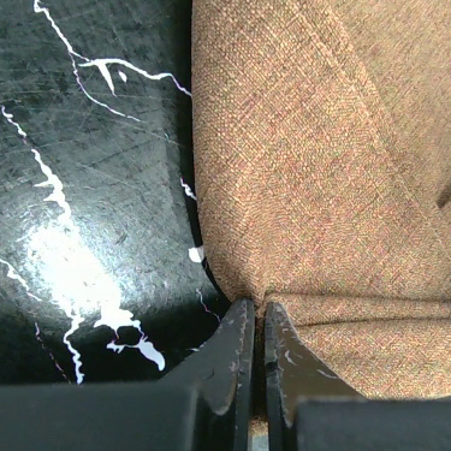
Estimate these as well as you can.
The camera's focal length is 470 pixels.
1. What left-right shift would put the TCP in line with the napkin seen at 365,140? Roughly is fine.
4 cm to the right
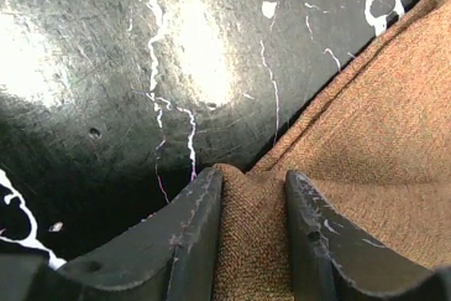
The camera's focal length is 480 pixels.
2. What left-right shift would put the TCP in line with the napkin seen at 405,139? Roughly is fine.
7 cm to the right
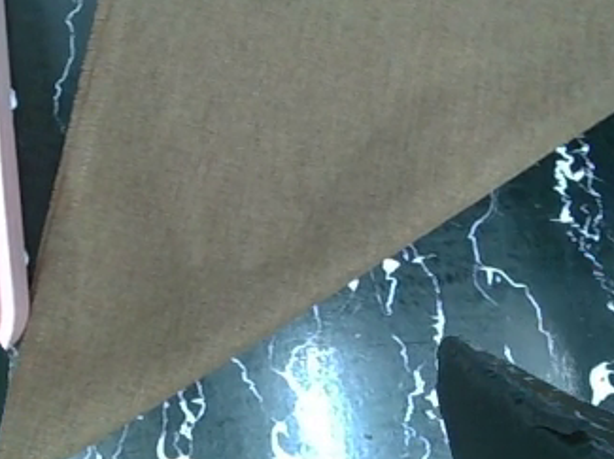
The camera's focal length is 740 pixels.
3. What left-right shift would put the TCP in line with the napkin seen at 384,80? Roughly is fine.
8 cm to the right
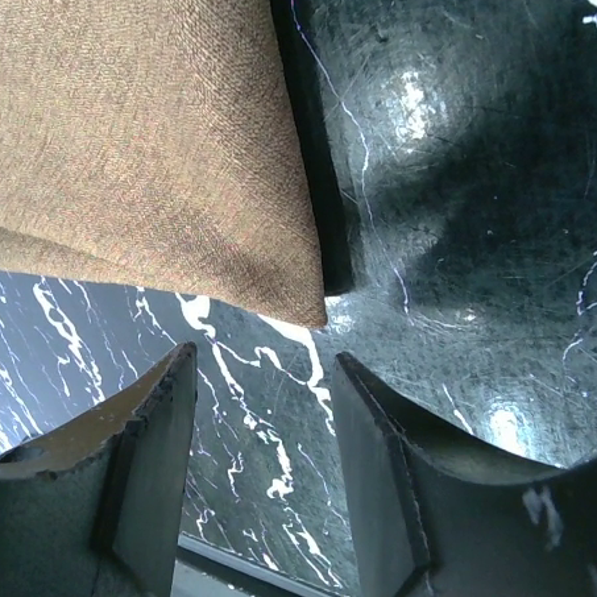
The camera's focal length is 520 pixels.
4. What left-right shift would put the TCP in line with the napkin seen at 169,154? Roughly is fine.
3 cm to the left
